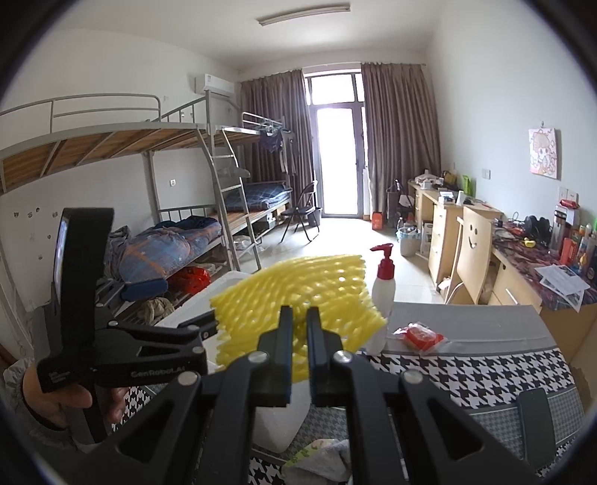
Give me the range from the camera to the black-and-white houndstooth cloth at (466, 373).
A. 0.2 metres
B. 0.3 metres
B
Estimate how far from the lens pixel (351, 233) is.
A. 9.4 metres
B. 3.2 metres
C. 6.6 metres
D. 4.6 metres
B
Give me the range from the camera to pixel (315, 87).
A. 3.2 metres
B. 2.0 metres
A
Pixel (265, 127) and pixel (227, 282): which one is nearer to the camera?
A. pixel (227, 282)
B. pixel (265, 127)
A
